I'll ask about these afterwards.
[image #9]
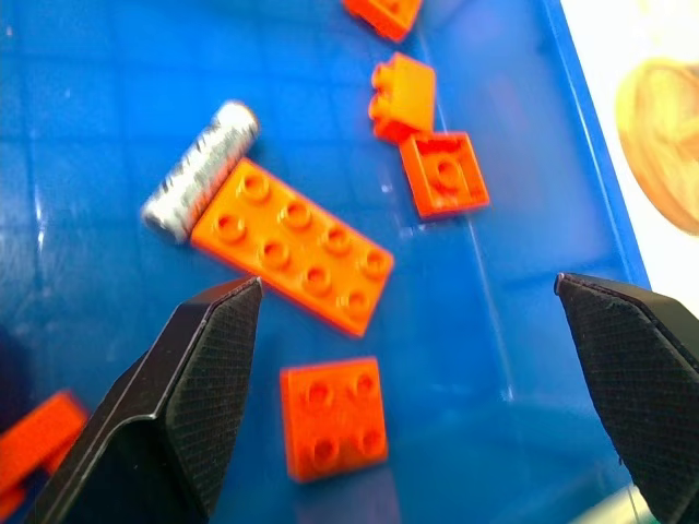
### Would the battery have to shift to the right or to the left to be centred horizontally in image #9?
right

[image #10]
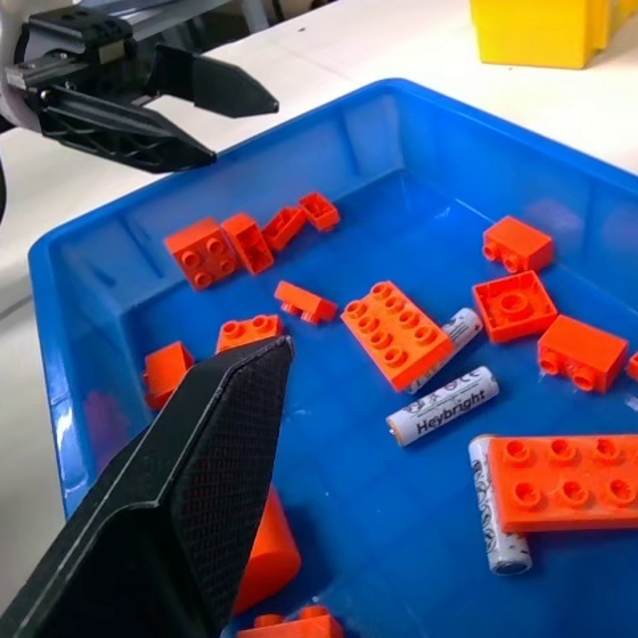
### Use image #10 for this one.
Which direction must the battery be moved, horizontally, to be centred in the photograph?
left

